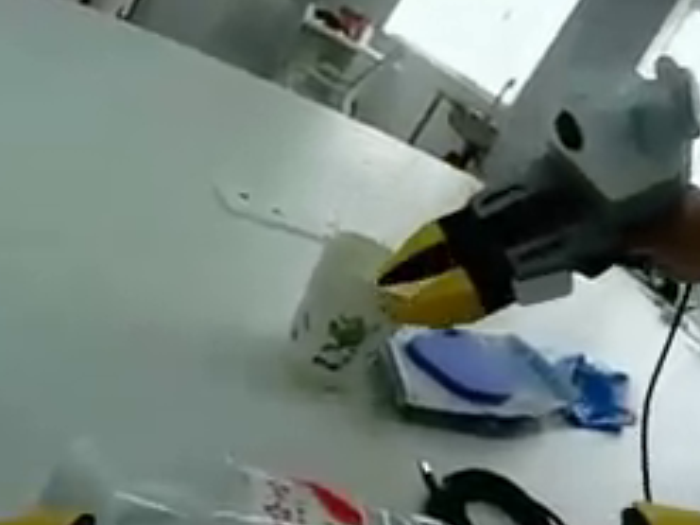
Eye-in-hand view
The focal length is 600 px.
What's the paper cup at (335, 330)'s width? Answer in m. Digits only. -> 0.05
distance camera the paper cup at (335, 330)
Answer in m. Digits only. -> 0.35
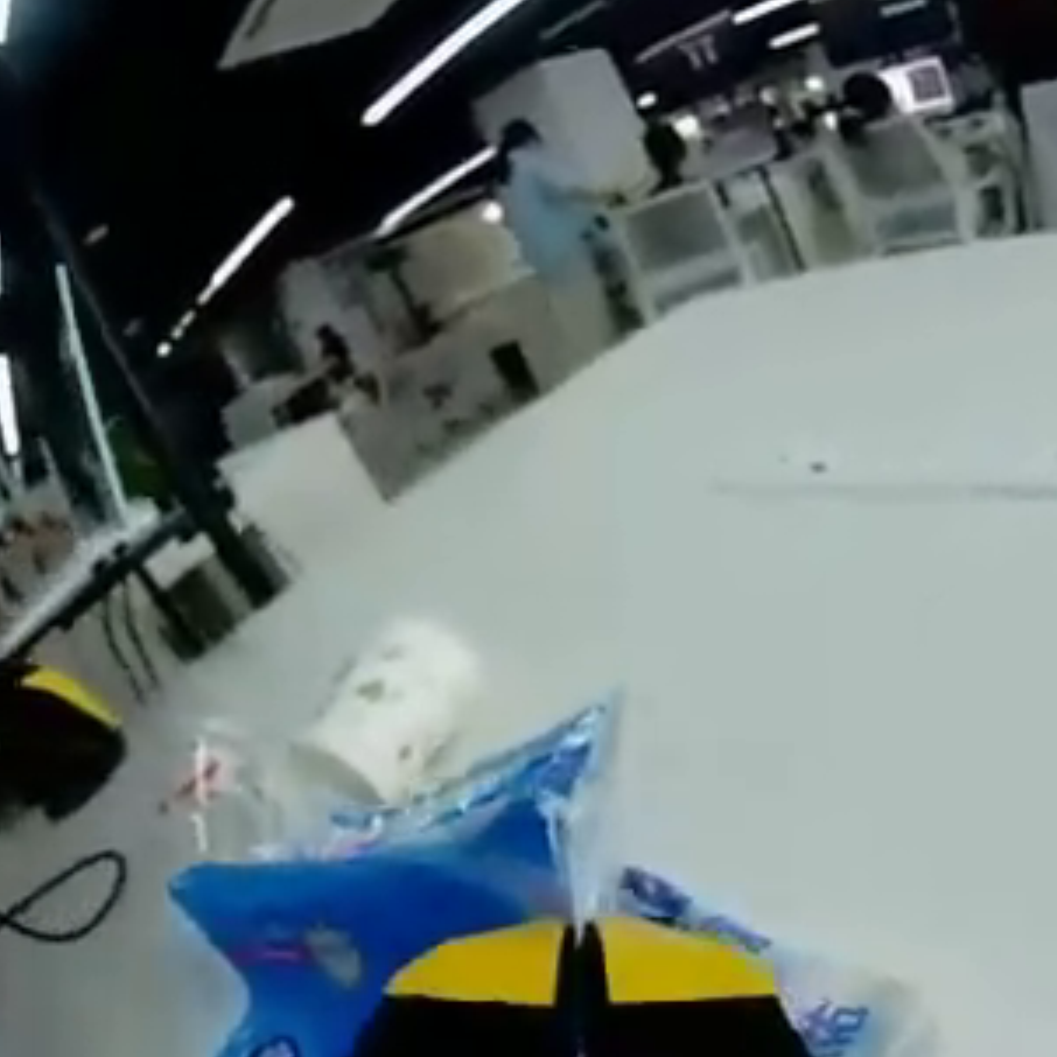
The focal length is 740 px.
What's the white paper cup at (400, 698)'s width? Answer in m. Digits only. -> 0.06
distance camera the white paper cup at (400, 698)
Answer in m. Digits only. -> 0.32
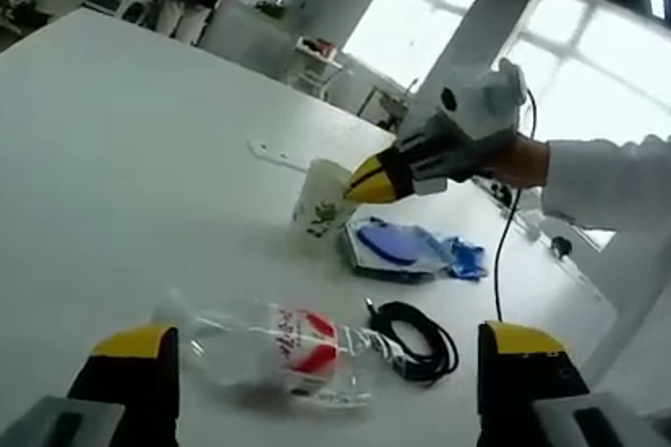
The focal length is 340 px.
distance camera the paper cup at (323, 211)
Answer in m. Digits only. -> 0.35
